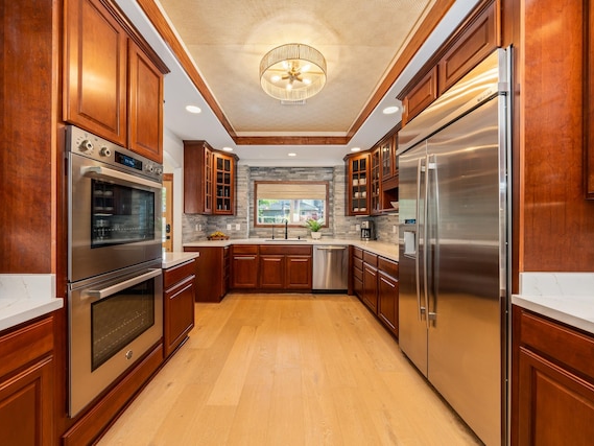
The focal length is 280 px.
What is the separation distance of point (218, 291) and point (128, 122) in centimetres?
278

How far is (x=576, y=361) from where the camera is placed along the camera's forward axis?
3.42ft

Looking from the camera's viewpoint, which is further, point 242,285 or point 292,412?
point 242,285

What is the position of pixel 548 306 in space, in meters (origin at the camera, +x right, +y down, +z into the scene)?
(1.02, 0.34, 1.16)

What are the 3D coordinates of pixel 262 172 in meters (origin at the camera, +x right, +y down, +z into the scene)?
(-0.67, -0.97, 5.41)

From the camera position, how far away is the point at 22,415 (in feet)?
3.43

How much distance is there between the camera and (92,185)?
1416 mm

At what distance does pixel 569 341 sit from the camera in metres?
1.07

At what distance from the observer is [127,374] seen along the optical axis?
174 centimetres

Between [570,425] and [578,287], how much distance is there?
592mm

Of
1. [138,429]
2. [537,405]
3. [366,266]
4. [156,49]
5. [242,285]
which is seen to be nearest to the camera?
[537,405]

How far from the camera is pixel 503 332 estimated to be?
53.8 inches

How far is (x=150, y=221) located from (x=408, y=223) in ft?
6.41

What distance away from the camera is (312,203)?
5.43 m

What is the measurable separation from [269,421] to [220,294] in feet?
8.37

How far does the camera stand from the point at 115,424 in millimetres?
1617

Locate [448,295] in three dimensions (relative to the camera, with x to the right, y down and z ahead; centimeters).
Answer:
(94, 45, 177)

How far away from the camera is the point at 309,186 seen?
5.40 metres

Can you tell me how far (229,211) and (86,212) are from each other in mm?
3495

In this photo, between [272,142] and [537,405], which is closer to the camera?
[537,405]

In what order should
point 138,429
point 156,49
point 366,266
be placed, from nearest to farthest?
point 138,429
point 156,49
point 366,266

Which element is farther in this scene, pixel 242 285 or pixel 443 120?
pixel 242 285

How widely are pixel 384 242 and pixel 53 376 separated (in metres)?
4.21
